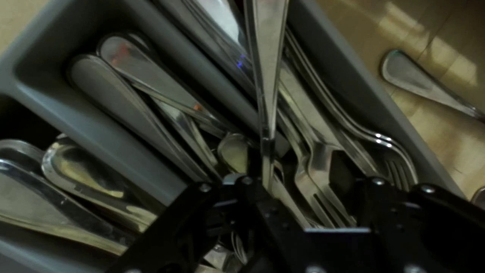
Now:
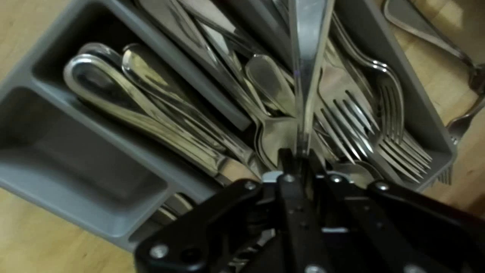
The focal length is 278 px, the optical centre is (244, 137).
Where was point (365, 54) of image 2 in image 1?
[363, 126]
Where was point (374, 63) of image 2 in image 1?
[376, 136]
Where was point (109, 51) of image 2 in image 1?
[28, 150]
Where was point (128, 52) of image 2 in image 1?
[50, 149]
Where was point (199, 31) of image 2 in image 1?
[153, 111]
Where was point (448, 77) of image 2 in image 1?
[467, 141]
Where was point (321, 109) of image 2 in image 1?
[314, 194]
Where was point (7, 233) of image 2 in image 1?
out of view
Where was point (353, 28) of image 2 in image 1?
[346, 97]
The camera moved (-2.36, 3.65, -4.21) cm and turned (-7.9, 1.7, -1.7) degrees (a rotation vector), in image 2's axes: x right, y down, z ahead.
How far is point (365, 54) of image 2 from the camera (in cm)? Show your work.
In image 1: (363, 126)
Lens distortion: small
Without the rotation = (363, 126) rotated by (7.9, -1.7, 1.7) degrees = (356, 91)
Shift in y = 91 - 54 = 37 px
Pixels from centre = 91 - 137 = -46 px
Depth = (focal length · move down - pixels from centre · move ahead) / shift = (278 · 3.65 - (-46) · (-4.21)) / 37 = (1014.7 - 193.66) / 37 = 821.04 / 37 = 22.2 cm
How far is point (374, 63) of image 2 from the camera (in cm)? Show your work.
In image 1: (376, 136)
Lens distortion: small
Without the rotation = (376, 136) rotated by (7.9, -1.7, 1.7) degrees = (368, 101)
Shift in y = 101 - 63 = 38 px
Pixels from centre = 101 - 137 = -36 px
Depth = (focal length · move down - pixels from centre · move ahead) / shift = (278 · 3.65 - (-36) · (-4.21)) / 38 = (1014.7 - 151.56) / 38 = 863.14 / 38 = 22.7 cm
